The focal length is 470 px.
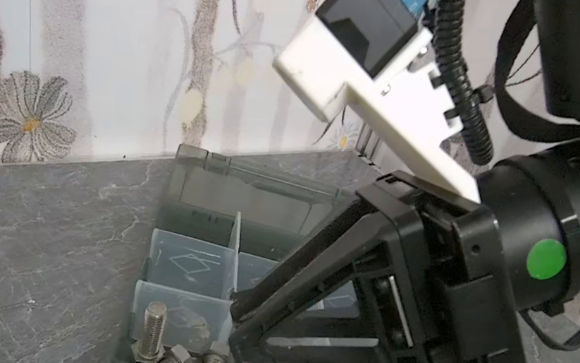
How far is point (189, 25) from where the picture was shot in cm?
60.0

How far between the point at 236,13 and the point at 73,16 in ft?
0.680

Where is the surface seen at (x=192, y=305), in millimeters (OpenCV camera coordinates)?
(-71, 85, 330)

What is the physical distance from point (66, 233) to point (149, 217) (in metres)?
0.088

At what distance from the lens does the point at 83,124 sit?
55.7cm

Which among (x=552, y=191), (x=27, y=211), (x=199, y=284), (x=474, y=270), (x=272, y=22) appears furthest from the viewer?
(x=272, y=22)

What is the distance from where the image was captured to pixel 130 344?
12.16 inches

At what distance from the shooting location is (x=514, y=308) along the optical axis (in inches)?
6.27

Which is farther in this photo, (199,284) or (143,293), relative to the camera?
(199,284)

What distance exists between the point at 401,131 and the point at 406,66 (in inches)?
0.82

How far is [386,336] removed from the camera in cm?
17.7

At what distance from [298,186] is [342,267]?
0.468 m

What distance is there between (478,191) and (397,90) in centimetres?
5.4

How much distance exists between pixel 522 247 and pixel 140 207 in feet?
1.344

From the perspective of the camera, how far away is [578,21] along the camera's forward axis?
172 millimetres

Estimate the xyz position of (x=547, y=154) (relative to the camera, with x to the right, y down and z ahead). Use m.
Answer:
(0.101, -0.008, 0.196)

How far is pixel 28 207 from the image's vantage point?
43.7 centimetres

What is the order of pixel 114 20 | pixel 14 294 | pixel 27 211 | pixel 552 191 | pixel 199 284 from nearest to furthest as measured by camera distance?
pixel 552 191 → pixel 14 294 → pixel 199 284 → pixel 27 211 → pixel 114 20

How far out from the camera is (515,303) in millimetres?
159

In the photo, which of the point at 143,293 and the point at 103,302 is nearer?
the point at 143,293

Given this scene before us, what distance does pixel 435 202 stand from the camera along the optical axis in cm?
18.1

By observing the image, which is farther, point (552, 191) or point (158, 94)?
point (158, 94)

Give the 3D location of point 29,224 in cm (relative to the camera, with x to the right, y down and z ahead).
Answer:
(-24.0, 3.8, 41.8)
